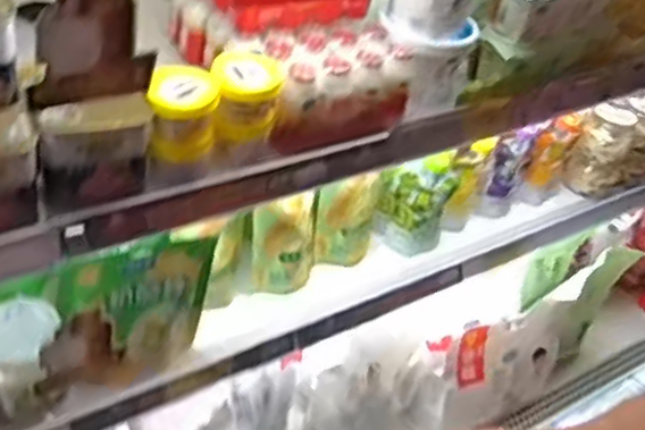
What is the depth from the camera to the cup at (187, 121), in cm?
71.4
